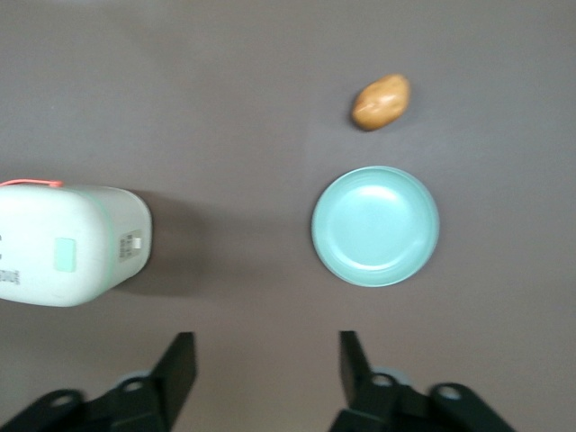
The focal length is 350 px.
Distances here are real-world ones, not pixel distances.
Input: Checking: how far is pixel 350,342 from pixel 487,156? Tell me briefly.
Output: About 21.1 inches apart.
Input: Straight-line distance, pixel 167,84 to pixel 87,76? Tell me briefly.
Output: approx 5.8 inches
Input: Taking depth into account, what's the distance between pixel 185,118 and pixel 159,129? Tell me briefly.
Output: About 2.0 inches apart.
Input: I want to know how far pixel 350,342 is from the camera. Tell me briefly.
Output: It's roughly 5.2 inches from the lens.
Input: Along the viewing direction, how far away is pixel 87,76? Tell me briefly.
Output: I'd estimate 23.6 inches.
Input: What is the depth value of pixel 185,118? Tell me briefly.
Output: Pixel 185,118 sits about 23.4 inches away.
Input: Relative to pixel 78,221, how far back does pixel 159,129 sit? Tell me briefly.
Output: 6.3 inches, approximately.
